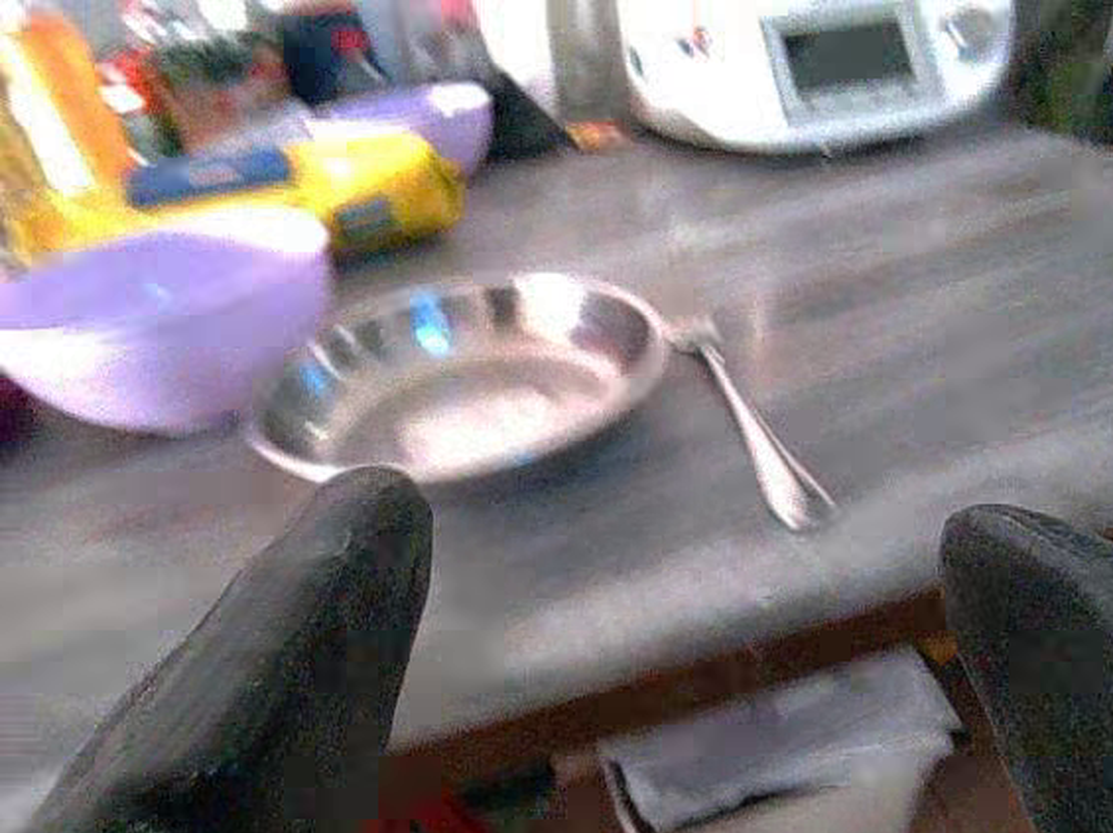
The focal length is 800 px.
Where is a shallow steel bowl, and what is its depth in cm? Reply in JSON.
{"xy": [461, 375], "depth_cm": 33.5}
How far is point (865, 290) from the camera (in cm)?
38.0
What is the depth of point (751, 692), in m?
0.225
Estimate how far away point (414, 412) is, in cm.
32.4
